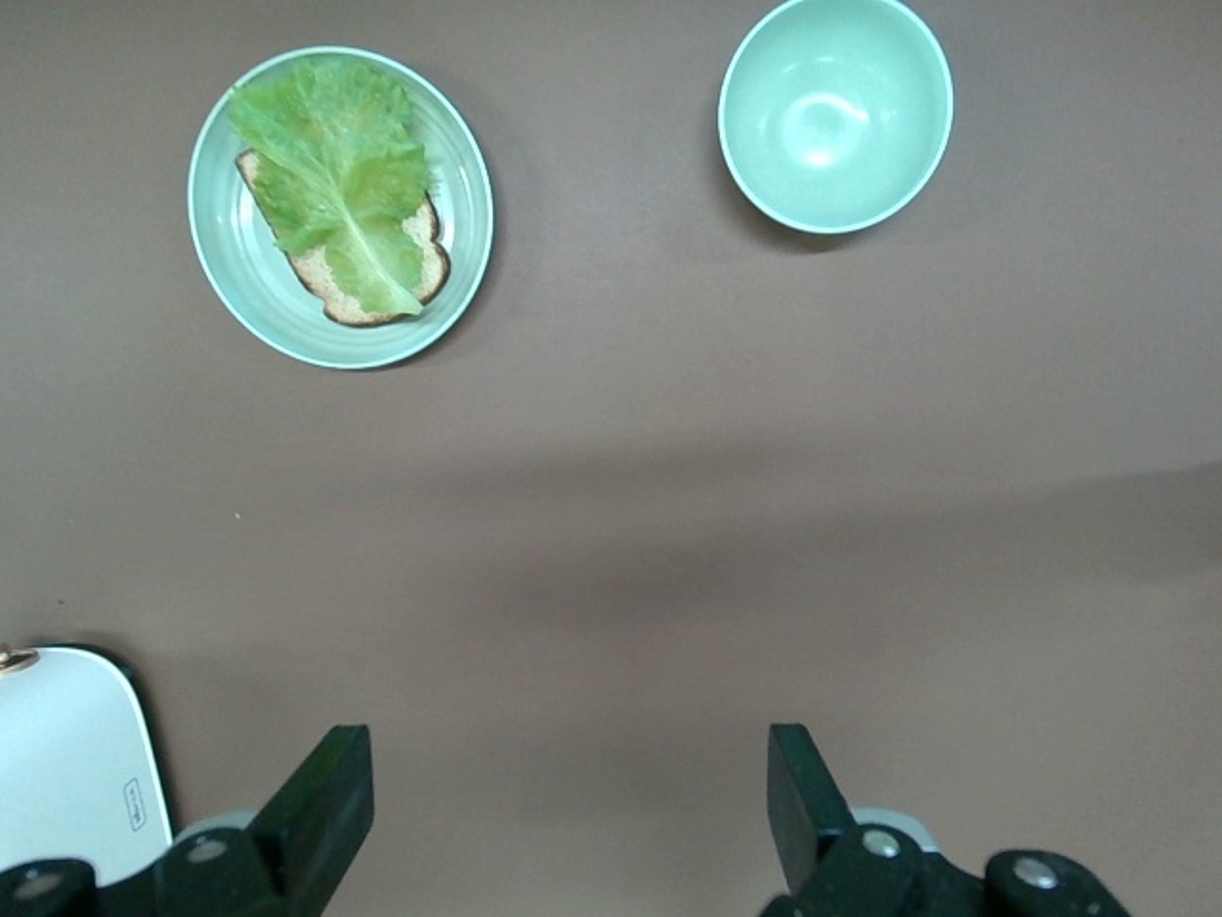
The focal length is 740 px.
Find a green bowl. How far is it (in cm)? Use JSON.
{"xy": [837, 94], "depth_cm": 46.0}
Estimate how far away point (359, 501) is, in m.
0.54
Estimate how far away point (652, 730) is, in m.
0.56
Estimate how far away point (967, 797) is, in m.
0.57
